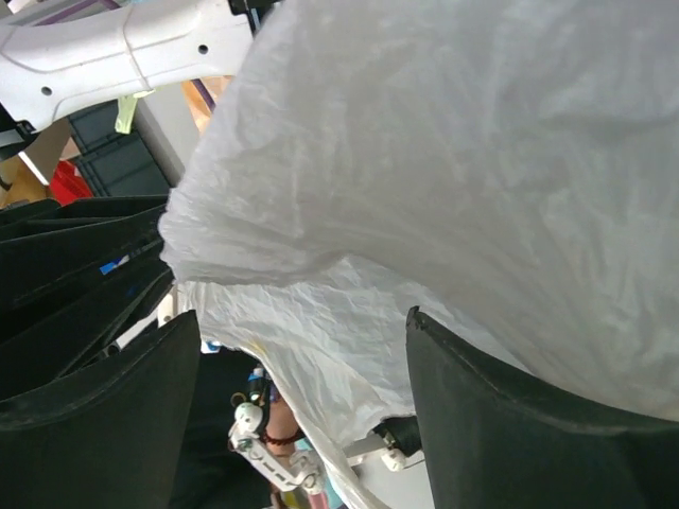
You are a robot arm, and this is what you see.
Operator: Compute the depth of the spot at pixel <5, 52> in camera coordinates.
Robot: roughly 0.303 meters
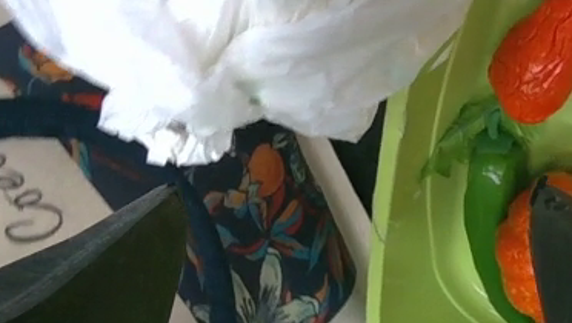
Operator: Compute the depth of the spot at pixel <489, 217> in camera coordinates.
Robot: roughly 0.346 meters
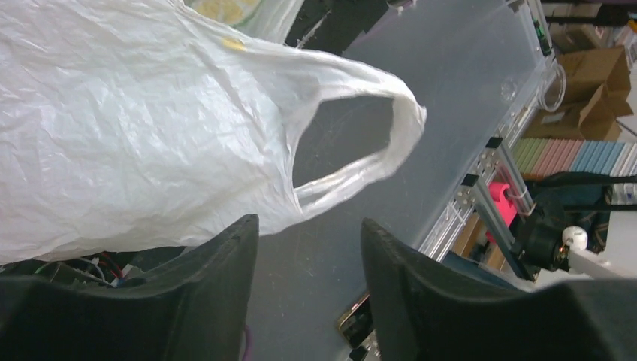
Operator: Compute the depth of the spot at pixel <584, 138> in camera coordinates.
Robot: roughly 2.071 meters
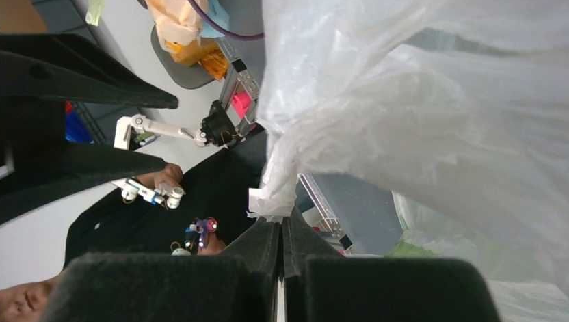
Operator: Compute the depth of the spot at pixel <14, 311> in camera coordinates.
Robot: roughly 0.898 meters
